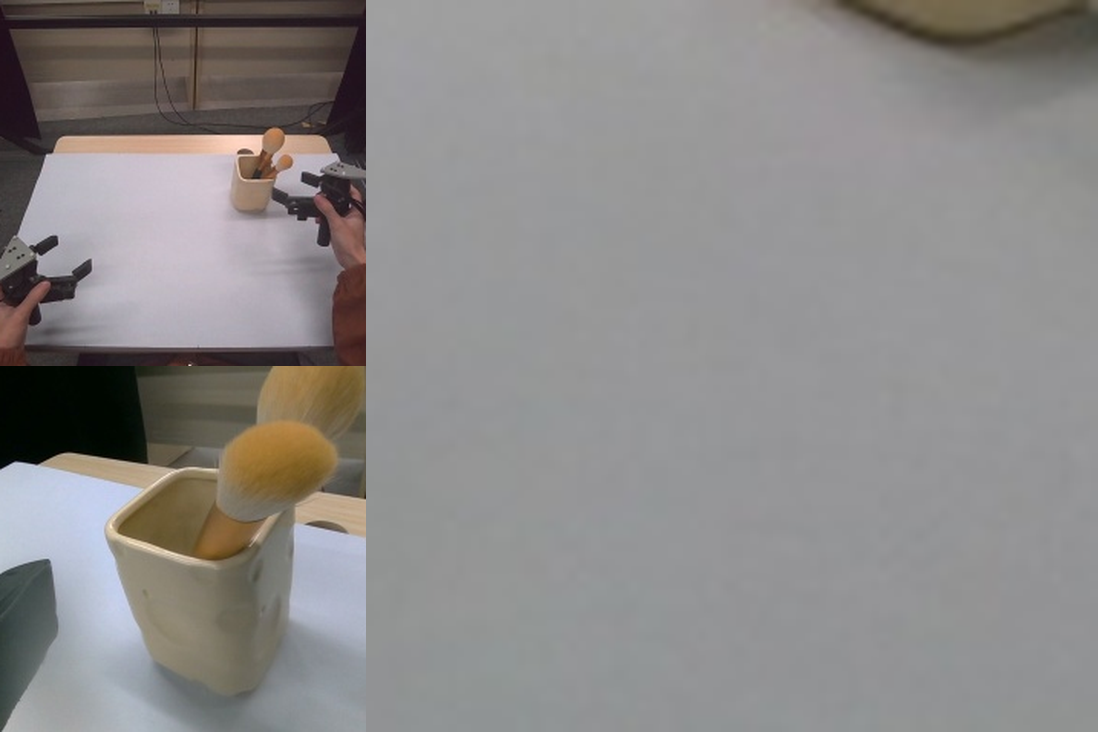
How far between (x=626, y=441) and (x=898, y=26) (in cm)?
21.7

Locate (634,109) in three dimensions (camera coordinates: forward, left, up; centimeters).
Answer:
(39.1, 2.4, 6.0)

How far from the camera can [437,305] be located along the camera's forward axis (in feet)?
1.004

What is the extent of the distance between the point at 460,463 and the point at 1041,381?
4.64 inches

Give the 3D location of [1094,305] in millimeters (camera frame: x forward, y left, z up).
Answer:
(358, -69, 12)

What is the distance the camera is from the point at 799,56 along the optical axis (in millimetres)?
434

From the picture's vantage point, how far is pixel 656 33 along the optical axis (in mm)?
429

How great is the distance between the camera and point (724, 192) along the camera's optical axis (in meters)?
0.365

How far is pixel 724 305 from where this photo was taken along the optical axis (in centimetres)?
32.8

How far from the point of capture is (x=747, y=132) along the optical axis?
0.393 metres

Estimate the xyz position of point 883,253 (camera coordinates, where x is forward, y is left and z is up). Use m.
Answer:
(0.358, -0.029, 0.024)

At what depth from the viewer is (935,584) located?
273 mm

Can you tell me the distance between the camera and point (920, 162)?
0.398 m

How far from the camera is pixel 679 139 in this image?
0.383 meters

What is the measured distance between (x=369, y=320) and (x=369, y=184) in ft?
0.169
